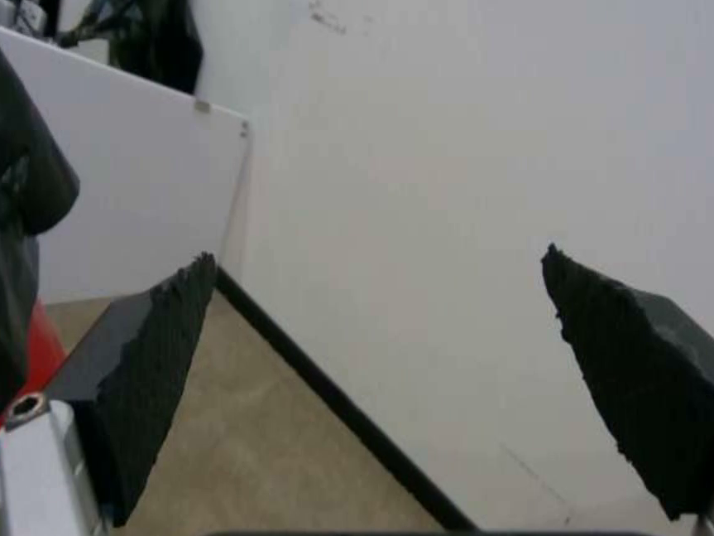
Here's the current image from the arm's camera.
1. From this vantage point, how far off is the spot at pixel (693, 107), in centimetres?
That's 65.4 cm.
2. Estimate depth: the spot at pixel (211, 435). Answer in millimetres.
Approximately 782 mm.
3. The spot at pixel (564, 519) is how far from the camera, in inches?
The depth is 29.4 in.
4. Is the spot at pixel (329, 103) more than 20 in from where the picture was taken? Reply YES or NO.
YES
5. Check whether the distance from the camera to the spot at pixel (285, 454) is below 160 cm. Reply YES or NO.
YES
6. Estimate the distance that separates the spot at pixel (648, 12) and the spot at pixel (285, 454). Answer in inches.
Approximately 35.4 in.
